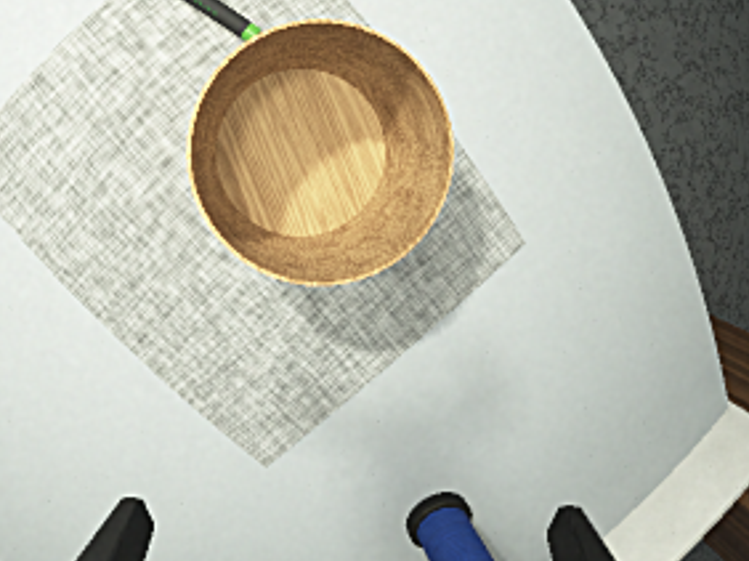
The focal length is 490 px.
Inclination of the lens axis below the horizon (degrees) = 68
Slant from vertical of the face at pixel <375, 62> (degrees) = 3
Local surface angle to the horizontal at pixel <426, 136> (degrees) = 88
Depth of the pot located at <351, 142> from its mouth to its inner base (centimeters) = 13.0
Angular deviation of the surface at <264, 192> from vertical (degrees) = 90
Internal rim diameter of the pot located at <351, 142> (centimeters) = 18.0
